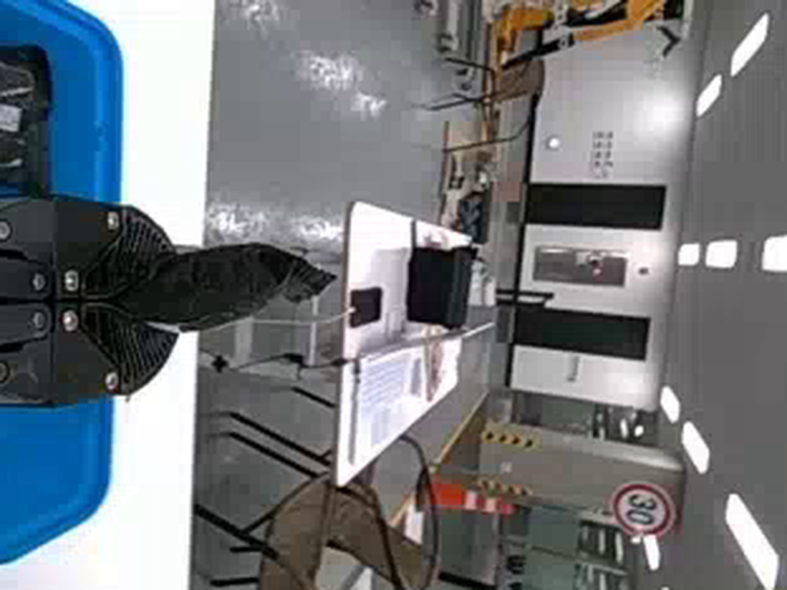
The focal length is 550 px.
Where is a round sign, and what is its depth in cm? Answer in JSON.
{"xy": [641, 503], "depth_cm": 456.6}
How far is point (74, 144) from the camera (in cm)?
35.2
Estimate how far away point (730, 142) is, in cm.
618.3
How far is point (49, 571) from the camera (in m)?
0.430
